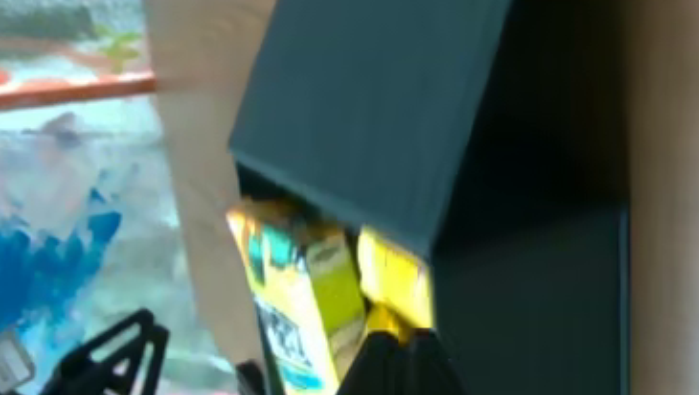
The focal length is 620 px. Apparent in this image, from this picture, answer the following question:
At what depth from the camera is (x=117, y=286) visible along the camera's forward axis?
109.9cm

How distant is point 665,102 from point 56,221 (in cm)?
102.8

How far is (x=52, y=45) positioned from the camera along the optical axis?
0.980m

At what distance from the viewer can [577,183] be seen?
0.214 meters

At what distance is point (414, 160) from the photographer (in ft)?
0.601

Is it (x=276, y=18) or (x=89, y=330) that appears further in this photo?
(x=89, y=330)

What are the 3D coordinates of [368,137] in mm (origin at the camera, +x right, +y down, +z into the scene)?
(7, -21, 209)

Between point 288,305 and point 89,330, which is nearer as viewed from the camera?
point 288,305

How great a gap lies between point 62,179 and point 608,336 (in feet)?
3.238

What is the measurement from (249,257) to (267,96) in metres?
0.081

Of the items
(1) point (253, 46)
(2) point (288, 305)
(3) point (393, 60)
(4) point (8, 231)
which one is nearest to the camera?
(3) point (393, 60)

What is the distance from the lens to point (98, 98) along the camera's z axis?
102.5 cm

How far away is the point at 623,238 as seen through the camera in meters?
0.201

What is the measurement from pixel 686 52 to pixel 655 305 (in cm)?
8.4

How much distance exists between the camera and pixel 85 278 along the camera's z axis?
1073 mm

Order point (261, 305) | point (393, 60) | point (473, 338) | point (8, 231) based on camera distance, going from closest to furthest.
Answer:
point (473, 338), point (393, 60), point (261, 305), point (8, 231)

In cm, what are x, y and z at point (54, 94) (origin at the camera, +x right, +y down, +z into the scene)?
(-46.1, -16.3, 99.5)

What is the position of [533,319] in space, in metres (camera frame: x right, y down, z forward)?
(0.057, 0.037, 0.191)

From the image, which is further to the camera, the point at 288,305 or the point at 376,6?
the point at 288,305

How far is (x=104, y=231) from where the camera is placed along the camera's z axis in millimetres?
1071

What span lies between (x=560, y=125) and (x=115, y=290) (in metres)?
1.013

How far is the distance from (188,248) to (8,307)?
29.1 centimetres

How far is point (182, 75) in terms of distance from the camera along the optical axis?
80.1cm
